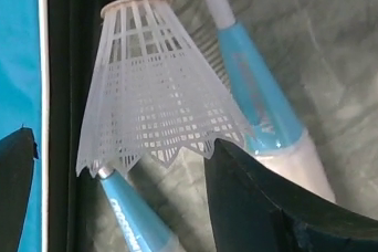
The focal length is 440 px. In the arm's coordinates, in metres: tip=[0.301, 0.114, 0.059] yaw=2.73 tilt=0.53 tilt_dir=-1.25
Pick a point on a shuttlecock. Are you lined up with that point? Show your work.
Shuttlecock: pixel (153, 88)
Going straight down, the gripper lands at: (117, 140)
Error right in the picture: about 0.011 m
Error up in the picture: about 0.018 m
Picture right, in the arm's axes = (cos(yaw), sin(yaw)) = (cos(2.73), sin(2.73)) = (-0.916, 0.400)
Picture up, in the arm's axes = (-sin(yaw), cos(yaw)) = (-0.400, -0.916)
Move = error right * picture right + error up * picture up = 0.011 * (-0.916, 0.400) + 0.018 * (-0.400, -0.916) = (-0.017, -0.012) m
Goal = tip + move = (0.301, 0.114) + (-0.017, -0.012) = (0.284, 0.102) m
Length of the move = sqrt((-0.017)^2 + (-0.012)^2) = 0.021 m
Lined up (within 0.02 m)? 0.021 >= 0.02, so no
